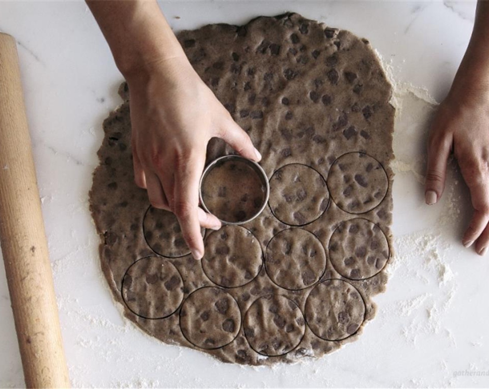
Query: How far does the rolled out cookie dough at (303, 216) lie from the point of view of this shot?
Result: 67.3 cm.
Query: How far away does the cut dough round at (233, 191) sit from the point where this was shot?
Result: 67.1 cm.
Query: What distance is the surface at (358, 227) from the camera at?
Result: 67.4 cm.
